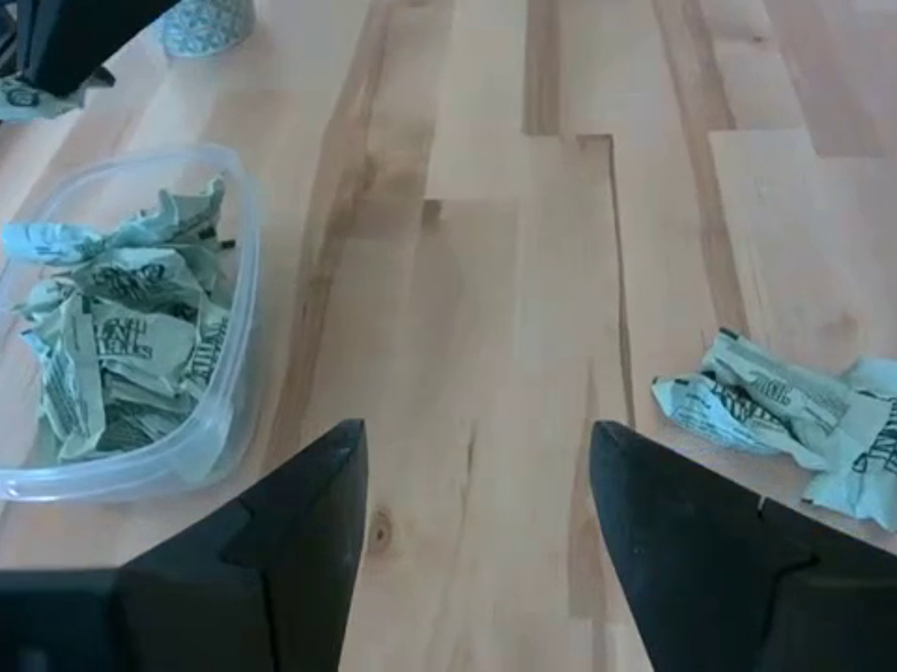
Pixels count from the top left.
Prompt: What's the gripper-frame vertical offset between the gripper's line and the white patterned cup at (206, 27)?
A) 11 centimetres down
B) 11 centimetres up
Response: B) 11 centimetres up

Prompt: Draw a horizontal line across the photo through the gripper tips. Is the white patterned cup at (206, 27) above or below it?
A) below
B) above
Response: B) above

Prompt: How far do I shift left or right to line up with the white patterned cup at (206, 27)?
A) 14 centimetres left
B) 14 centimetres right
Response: A) 14 centimetres left

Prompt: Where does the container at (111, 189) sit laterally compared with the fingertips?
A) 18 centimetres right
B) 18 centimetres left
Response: B) 18 centimetres left

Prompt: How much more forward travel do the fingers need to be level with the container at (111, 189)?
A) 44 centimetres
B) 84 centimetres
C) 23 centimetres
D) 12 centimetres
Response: C) 23 centimetres

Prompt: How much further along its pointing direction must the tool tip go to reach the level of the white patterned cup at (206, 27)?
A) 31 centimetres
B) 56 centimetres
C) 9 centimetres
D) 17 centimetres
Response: A) 31 centimetres

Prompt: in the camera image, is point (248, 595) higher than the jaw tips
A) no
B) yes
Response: A) no

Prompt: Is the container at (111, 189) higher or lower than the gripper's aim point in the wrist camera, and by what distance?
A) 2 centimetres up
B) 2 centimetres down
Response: A) 2 centimetres up

